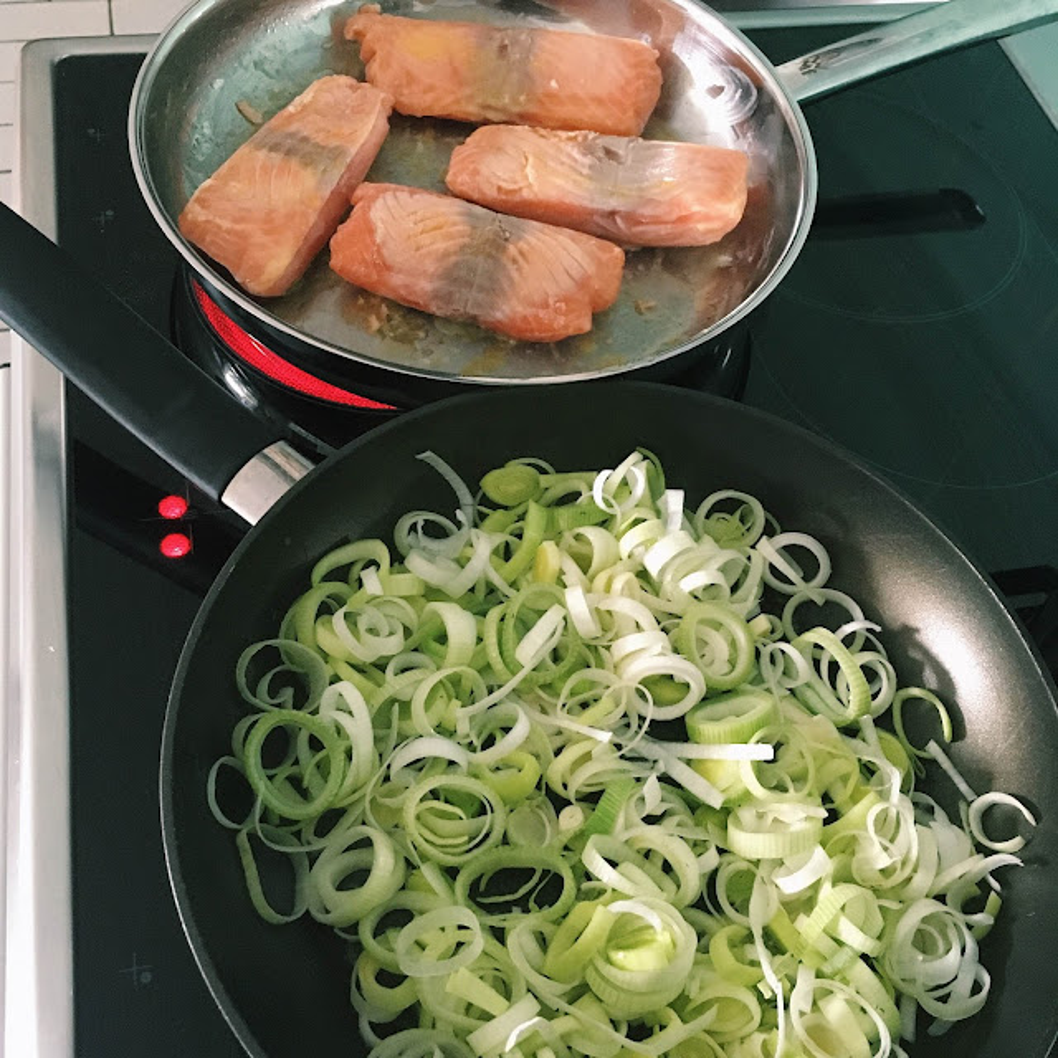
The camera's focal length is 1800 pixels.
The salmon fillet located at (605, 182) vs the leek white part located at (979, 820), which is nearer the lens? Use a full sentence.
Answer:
In this photo, of the salmon fillet located at (605, 182) and the leek white part located at (979, 820), the one closer to the camera is the leek white part.
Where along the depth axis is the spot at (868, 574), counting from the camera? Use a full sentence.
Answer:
The spot at (868, 574) appears at a camera distance of 58.2 centimeters.
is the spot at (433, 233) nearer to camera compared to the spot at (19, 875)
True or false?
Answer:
False
